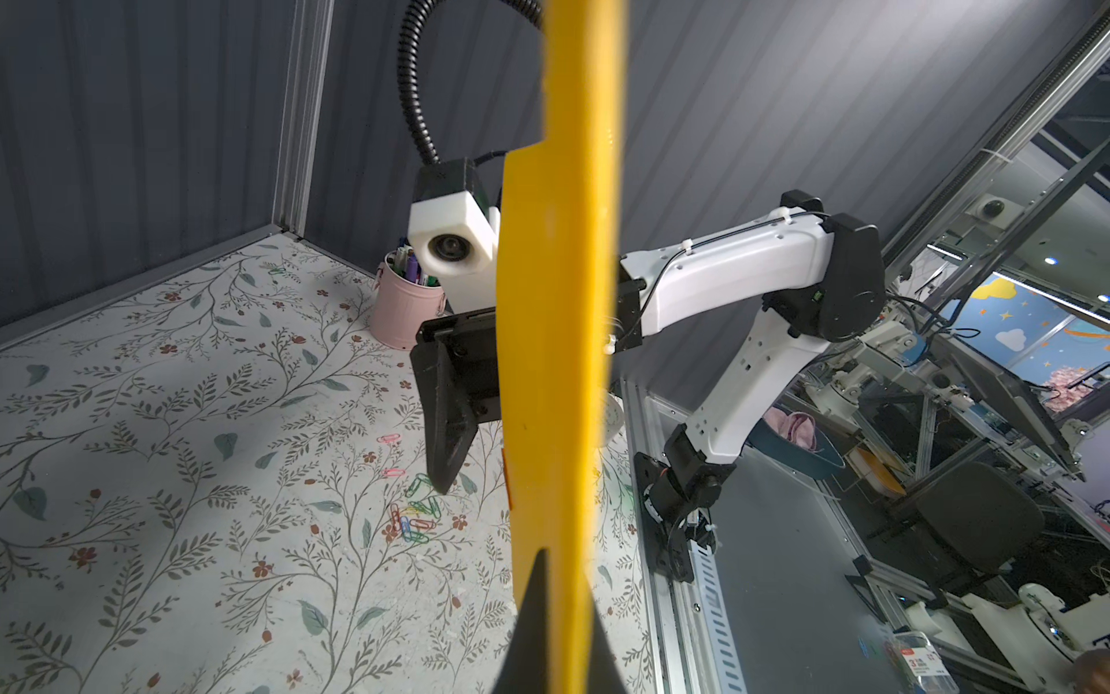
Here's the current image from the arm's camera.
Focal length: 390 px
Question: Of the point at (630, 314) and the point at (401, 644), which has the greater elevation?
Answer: The point at (630, 314).

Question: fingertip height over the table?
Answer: 32 centimetres.

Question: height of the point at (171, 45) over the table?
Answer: 25 centimetres.

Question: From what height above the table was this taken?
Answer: 41 centimetres.

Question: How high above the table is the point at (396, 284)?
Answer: 10 centimetres.

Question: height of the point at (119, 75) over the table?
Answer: 21 centimetres.

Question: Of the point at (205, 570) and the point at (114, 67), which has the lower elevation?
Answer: The point at (205, 570).

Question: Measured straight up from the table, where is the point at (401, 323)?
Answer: 4 centimetres.

